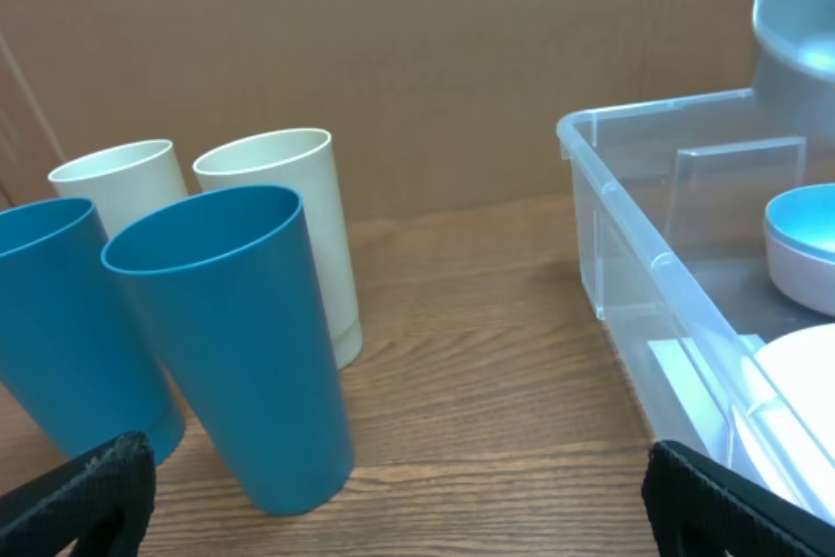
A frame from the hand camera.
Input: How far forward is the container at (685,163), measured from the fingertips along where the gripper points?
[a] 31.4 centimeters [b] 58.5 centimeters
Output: [a] 31.4 centimeters
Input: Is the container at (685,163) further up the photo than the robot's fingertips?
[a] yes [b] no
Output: [a] yes
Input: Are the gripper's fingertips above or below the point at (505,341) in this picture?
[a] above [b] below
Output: [b] below
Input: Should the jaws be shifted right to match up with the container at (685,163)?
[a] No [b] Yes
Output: [b] Yes
